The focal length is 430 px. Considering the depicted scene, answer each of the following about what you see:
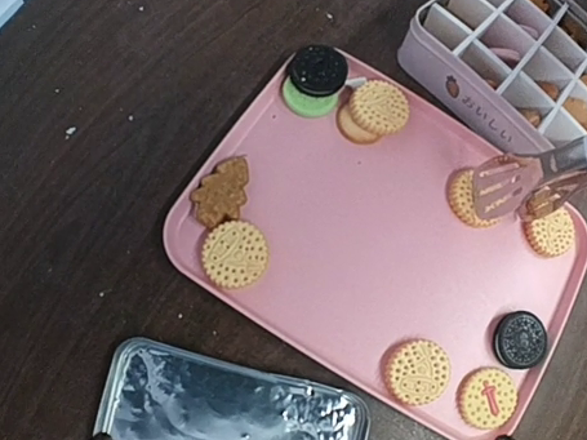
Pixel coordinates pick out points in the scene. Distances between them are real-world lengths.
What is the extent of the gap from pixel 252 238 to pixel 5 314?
0.688ft

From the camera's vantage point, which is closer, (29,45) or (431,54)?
(431,54)

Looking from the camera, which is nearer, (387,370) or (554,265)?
(387,370)

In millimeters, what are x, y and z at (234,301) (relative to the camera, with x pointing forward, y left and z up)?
(298, 42, -57)

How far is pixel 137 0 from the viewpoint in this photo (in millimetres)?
370

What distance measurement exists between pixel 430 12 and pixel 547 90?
12.5cm

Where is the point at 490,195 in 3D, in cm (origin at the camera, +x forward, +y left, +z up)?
(30.6, -14.9, 2.0)

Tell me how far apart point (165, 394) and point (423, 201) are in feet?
0.79

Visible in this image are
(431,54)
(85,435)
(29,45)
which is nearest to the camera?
(85,435)

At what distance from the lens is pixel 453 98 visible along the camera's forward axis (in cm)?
34.0

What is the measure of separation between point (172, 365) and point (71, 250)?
0.12 meters

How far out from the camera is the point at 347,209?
12.66 inches

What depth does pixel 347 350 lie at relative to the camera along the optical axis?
294 mm

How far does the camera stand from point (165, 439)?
272 millimetres

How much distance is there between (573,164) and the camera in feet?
0.74

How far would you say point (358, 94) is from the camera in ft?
1.07

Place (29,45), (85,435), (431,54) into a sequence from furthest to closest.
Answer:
(29,45) → (431,54) → (85,435)

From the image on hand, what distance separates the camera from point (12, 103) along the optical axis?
0.34 metres

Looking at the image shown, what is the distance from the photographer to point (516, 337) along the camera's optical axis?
0.954ft

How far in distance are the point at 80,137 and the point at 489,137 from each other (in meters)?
0.34

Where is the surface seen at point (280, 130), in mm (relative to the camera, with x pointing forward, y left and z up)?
(335, 10, 70)

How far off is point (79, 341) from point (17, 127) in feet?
0.65
